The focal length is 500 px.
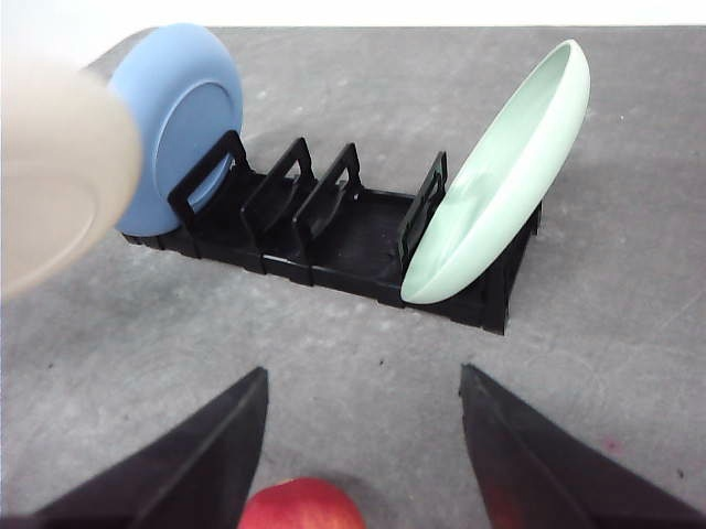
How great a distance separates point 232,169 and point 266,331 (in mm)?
198

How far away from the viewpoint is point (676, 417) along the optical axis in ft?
0.99

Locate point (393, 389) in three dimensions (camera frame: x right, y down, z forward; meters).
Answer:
(0.022, 0.090, 0.355)

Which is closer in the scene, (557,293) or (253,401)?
(253,401)

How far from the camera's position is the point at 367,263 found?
43.2 centimetres

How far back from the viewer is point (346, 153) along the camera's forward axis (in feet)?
1.42

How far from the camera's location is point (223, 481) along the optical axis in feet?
0.30

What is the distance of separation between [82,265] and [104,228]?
0.700 ft

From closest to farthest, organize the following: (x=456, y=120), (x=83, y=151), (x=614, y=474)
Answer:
(x=614, y=474)
(x=83, y=151)
(x=456, y=120)

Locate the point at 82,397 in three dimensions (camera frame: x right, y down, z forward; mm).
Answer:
(-226, 108, 405)

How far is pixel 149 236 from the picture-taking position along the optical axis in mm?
499

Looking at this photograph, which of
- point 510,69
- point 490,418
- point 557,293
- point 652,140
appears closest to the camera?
point 490,418

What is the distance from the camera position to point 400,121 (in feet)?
1.88

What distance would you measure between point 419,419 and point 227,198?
0.30m

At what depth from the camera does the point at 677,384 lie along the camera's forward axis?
31.6 centimetres

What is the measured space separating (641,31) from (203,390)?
2.045 ft

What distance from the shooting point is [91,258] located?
52.2cm

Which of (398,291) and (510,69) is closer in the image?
(398,291)

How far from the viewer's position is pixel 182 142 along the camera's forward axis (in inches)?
17.01

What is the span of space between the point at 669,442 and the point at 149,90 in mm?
426

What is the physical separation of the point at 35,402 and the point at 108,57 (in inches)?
28.48

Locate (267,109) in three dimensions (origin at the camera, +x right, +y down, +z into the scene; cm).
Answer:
(-12.5, -20.2, 65.5)

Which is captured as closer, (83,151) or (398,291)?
(83,151)
